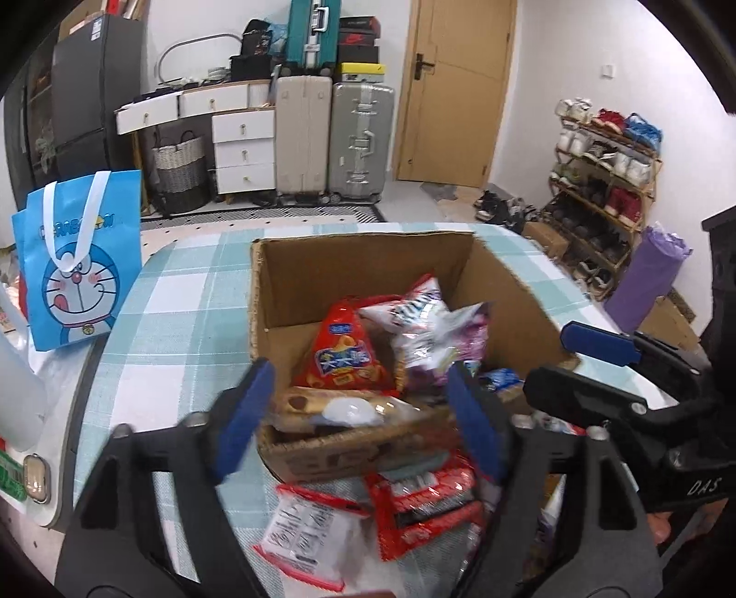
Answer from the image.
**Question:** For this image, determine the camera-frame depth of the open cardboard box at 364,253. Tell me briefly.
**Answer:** It's about 0.230m away.

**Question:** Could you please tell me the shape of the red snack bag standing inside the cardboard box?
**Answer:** Roughly triangular.

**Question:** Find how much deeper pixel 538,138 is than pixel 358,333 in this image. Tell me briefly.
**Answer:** 1.434m, approximately.

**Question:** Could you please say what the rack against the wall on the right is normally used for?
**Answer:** It is normally used for storing shoes.

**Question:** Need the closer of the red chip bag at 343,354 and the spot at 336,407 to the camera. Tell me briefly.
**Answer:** It's the spot at 336,407.

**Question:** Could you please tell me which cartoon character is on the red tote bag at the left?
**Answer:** The tote bag is blue, and it shows Doraemon.

